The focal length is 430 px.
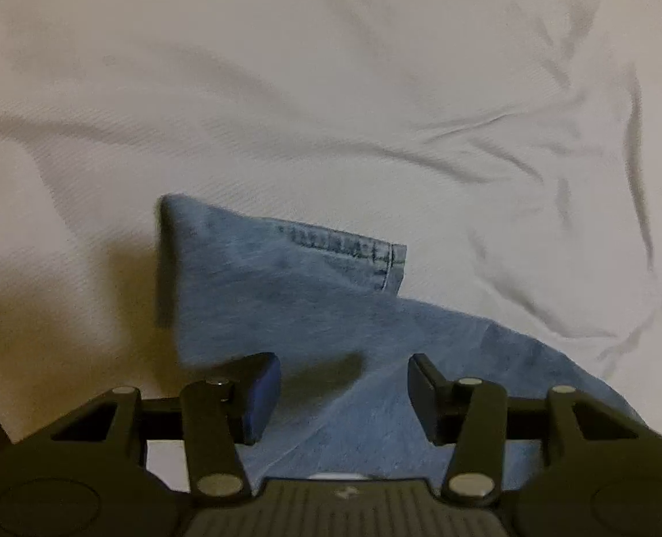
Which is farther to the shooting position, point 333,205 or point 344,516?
point 333,205

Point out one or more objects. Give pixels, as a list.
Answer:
- jeans (298, 295)

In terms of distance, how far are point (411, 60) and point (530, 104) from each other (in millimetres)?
139

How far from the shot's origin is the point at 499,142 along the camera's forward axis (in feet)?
1.203

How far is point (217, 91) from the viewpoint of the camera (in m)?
0.283

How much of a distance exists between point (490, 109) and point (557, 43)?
6.58 inches

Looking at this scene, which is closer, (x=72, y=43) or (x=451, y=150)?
(x=72, y=43)

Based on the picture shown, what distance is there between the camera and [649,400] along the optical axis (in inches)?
17.89

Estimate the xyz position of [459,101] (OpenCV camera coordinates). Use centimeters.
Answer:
(11.4, -15.0, 35.4)

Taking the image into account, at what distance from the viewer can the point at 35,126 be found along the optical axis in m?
0.241

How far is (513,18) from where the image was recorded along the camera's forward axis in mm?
386

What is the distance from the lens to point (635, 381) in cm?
44.6

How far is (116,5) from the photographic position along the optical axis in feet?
0.859

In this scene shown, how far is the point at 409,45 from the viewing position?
0.341 m

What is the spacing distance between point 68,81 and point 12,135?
57mm

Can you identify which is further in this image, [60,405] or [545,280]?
[545,280]

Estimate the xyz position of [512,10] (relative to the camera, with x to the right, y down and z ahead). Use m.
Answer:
(0.198, -0.289, 0.387)

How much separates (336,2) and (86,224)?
26.7cm
